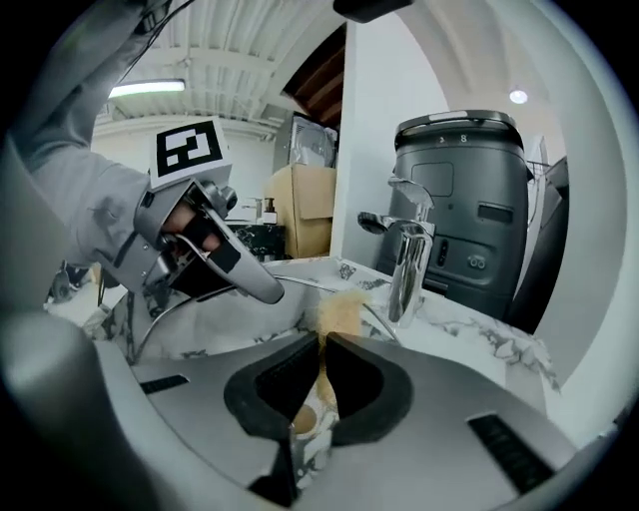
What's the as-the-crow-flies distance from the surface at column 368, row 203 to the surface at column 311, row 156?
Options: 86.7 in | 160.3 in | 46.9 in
46.9 in
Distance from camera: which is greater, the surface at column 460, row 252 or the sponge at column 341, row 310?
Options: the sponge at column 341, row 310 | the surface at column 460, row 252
the surface at column 460, row 252
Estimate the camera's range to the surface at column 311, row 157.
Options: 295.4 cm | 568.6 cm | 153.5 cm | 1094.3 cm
153.5 cm
